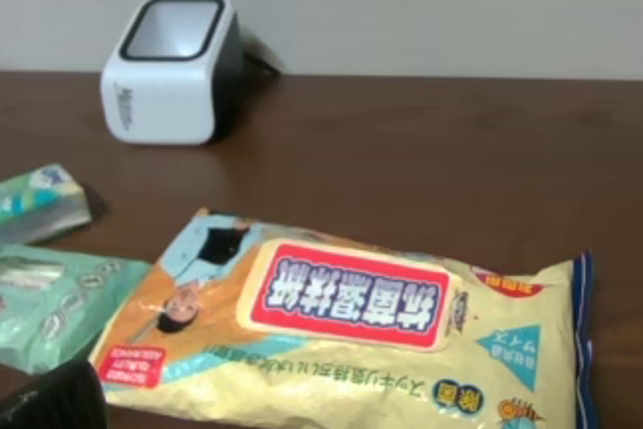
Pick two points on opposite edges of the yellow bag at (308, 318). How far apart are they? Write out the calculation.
True span ~ 19.9 cm
Endpoints: (148, 277), (589, 390)
Span in the image = sqrt((589 - 148)**2 + (390 - 277)**2) = 455 px
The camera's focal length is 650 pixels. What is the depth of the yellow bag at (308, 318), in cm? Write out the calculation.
Depth = focal length * true span / span in the image = 650 * 19.9 / 455 = 28.4 cm
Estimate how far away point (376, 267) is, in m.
0.295
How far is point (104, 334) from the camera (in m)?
0.275
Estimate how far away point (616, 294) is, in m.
0.352
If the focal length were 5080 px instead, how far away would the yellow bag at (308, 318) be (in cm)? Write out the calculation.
Depth = focal length * true span / span in the image = 5080 * 19.9 / 455 = 222.2 cm
